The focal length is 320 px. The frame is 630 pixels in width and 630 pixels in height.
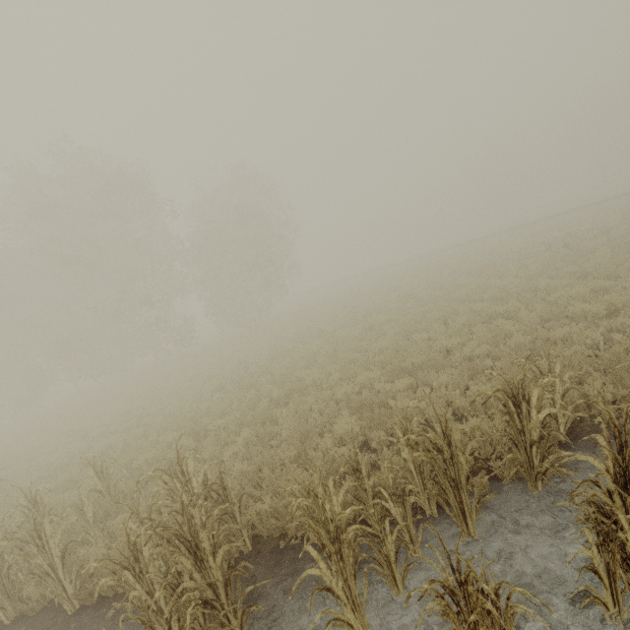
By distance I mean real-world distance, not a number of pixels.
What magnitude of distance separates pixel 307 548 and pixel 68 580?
4.82m

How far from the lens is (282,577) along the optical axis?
4.39 meters

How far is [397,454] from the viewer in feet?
14.7

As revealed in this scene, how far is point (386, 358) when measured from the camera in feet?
33.2

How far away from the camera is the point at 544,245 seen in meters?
18.9

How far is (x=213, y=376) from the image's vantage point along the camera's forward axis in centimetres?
1555

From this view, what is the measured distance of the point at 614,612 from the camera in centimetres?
290

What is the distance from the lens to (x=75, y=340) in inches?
911

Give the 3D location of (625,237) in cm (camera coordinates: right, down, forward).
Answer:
(1391, -346, 1411)

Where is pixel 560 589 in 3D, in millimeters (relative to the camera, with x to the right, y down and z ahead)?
(2555, 2852, 3277)

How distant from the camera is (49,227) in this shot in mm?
20750

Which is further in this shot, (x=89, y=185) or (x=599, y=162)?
(x=599, y=162)

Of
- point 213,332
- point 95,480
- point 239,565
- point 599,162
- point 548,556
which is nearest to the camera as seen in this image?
point 548,556

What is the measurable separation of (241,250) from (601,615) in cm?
2951

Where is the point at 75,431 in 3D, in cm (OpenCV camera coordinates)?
(-1116, 543, 1467)

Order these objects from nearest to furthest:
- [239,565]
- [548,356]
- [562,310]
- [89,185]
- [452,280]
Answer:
[239,565], [548,356], [562,310], [452,280], [89,185]

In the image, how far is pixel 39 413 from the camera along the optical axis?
78.9ft

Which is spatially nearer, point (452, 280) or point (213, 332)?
point (452, 280)

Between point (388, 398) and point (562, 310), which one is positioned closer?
point (388, 398)

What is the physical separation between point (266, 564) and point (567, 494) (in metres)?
4.31
